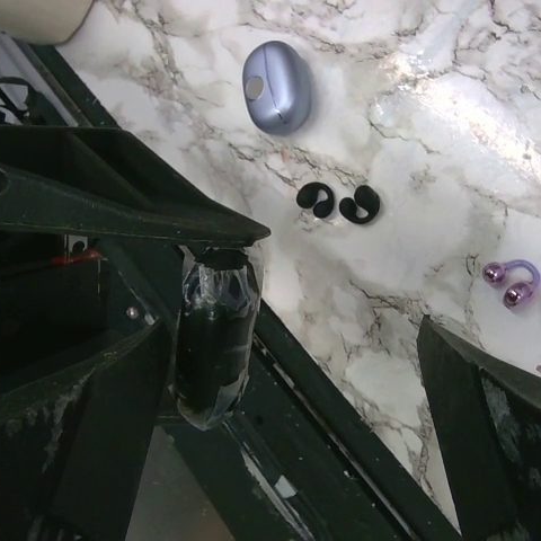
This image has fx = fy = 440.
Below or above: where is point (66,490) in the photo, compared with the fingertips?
Below
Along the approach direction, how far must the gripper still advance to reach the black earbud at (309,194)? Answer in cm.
About 15.6 centimetres
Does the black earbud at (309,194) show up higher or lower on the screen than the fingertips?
Higher
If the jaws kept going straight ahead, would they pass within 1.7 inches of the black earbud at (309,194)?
No
